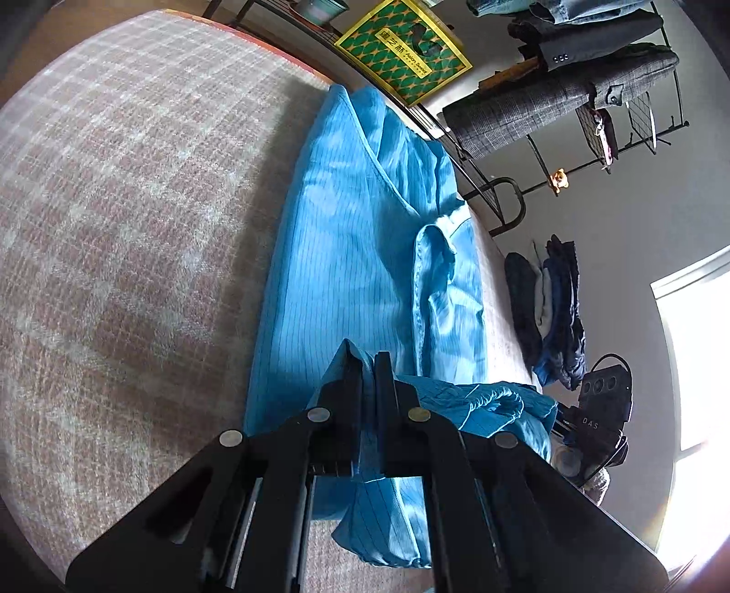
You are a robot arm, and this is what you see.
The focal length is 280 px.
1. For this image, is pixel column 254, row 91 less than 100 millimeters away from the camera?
nope
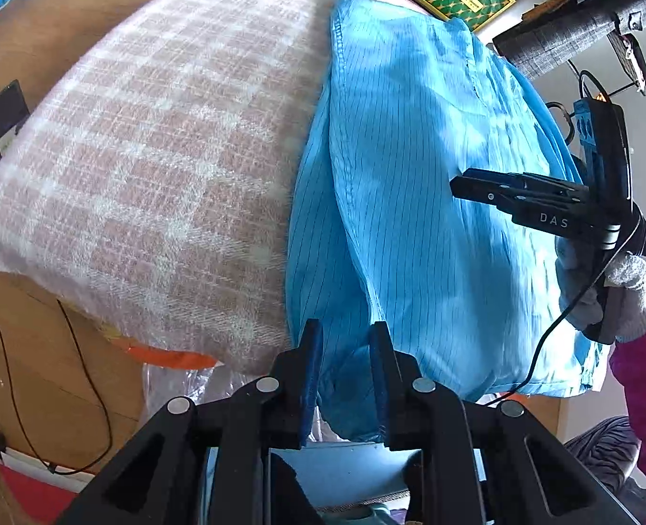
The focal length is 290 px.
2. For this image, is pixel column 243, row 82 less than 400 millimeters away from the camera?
yep
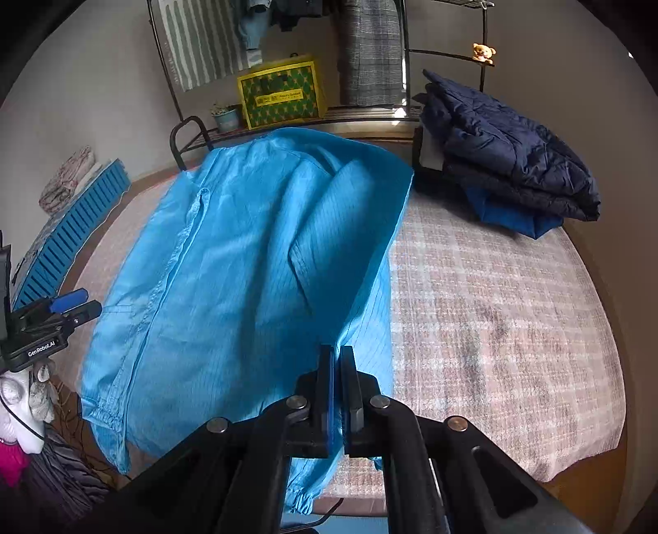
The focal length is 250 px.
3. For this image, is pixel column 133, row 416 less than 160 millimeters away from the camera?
nope
